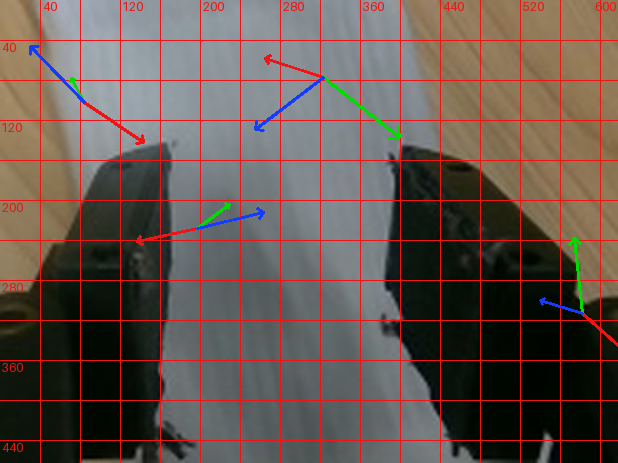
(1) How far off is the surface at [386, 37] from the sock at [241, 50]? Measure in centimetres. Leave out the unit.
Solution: 3.1
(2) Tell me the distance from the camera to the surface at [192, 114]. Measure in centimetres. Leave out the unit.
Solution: 13.3
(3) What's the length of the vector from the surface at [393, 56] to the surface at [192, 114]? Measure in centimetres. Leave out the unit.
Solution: 4.3
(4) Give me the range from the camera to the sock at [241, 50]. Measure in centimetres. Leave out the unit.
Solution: 13.7
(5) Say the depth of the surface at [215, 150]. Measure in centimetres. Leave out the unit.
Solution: 13.3
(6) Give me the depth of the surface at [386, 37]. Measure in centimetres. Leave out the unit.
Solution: 14.5
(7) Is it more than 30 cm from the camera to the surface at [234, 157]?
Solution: nope
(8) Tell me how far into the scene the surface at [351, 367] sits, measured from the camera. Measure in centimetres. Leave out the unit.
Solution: 13.4
